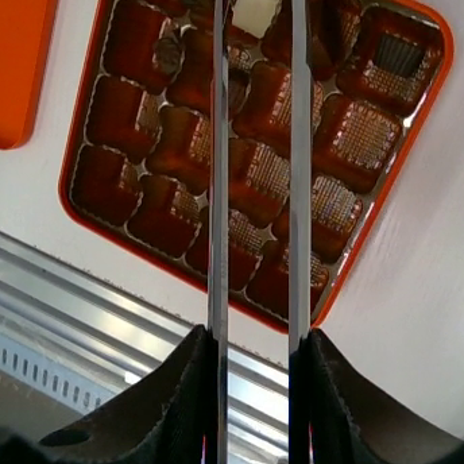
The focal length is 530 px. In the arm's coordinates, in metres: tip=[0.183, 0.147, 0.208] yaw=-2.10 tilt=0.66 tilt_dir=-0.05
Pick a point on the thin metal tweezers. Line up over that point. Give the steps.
Thin metal tweezers: at (298, 262)
Spot straight below the gripper: (355, 229)
Gap right in the image ≈ 0.008 m (measured parallel to the ground, though from here the point appears left of the landing spot)
Gap up in the image ≈ 0.018 m (measured parallel to the ground, though from here the point appears below the landing spot)
Image right, in the arm's axes = (cos(yaw), sin(yaw)) = (cos(-2.10), sin(-2.10)) = (-0.505, -0.863)
Image up, in the arm's axes = (-sin(yaw), cos(yaw)) = (0.863, -0.505)
Move = gap right × image right + gap up × image up = 0.008 × (-0.505, -0.863) + 0.018 × (0.863, -0.505) = (0.011, -0.016) m
Target = tip + move = (0.183, 0.147) + (0.011, -0.016) = (0.194, 0.131) m
Distance to move = √(0.011² + (-0.016)²) = 0.019 m
Lined up already (within 0.02 m)? 0.019 < 0.02, so yes
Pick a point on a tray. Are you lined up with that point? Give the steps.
Tray: at (136, 165)
Spot straight below the gripper: (355, 229)
Gap right in the image ≈ -0.131 m
Gap up in the image ≈ 0.029 m
Image right, in the arm's axes = (cos(yaw), sin(yaw)) = (cos(-2.10), sin(-2.10)) = (-0.505, -0.863)
Image up, in the arm's axes = (-sin(yaw), cos(yaw)) = (0.863, -0.505)
Move = gap right × image right + gap up × image up = -0.131 × (-0.505, -0.863) + 0.029 × (0.863, -0.505) = (0.091, 0.098) m
Target = tip + move = (0.183, 0.147) + (0.091, 0.098) = (0.274, 0.245) m
Distance to move = √(0.091² + 0.098²) = 0.134 m
Lined up (within 0.02 m)? 0.134 ≥ 0.02, so no
